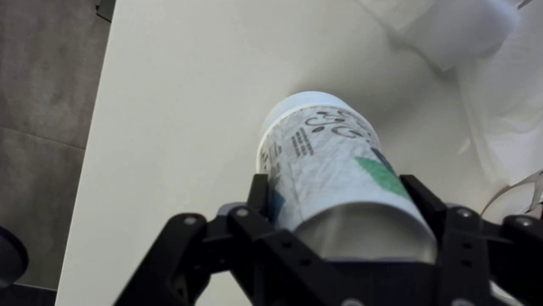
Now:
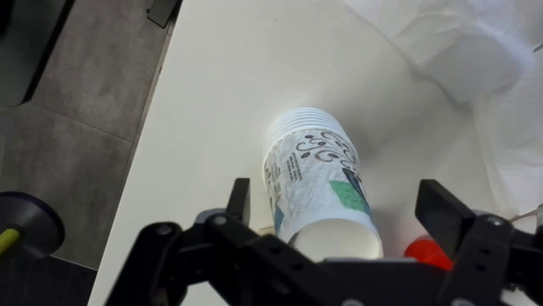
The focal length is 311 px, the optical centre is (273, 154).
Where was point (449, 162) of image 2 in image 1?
[436, 136]
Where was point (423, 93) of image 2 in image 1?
[405, 63]
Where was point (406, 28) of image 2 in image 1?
out of view
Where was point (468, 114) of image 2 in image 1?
[453, 83]
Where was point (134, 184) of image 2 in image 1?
[88, 195]
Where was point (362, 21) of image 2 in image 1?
out of view
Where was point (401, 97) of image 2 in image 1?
[382, 70]
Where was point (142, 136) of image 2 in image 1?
[92, 138]
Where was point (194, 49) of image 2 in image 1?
[143, 29]
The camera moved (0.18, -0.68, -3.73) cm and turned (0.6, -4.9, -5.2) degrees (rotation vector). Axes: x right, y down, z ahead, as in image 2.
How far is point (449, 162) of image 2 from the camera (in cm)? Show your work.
Same point in image 1: (436, 136)
Lens distortion: small
With the camera's turn undone = (436, 136) rotated by (-0.6, 4.9, 5.2) degrees = (472, 155)
Parallax in x = 472 - 449 = 23 px
Pixels from centre = 472 - 273 = 199 px
Depth = (focal length · move right - pixels from centre · move ahead) / parallax = (311 · 0.18 - 199 · (-3.73)) / 23 = (55.98 - (-742.27)) / 23 = 798.25 / 23 = 34.7 cm
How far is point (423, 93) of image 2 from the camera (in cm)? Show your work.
Same point in image 1: (405, 63)
Lens distortion: small
With the camera's turn undone = (405, 63) rotated by (-0.6, 4.9, 5.2) degrees = (445, 77)
Parallax in x = 445 - 423 = 22 px
Pixels from centre = 445 - 273 = 172 px
Depth = (focal length · move right - pixels from centre · move ahead) / parallax = (311 · 0.18 - 172 · (-3.73)) / 22 = (55.98 - (-641.56)) / 22 = 697.54 / 22 = 31.7 cm
